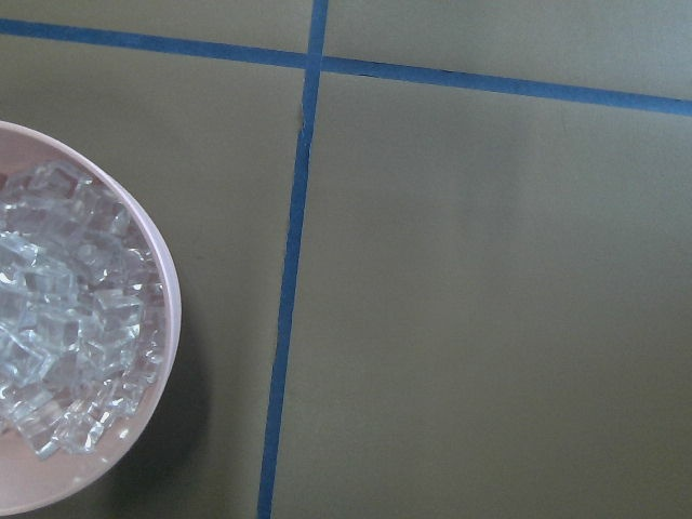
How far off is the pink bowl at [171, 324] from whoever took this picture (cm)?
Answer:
Around 25.5 cm.
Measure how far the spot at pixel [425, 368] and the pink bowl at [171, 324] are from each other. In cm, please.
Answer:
Around 17.8 cm.
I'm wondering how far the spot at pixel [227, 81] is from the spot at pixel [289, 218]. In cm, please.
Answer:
Around 10.0 cm.
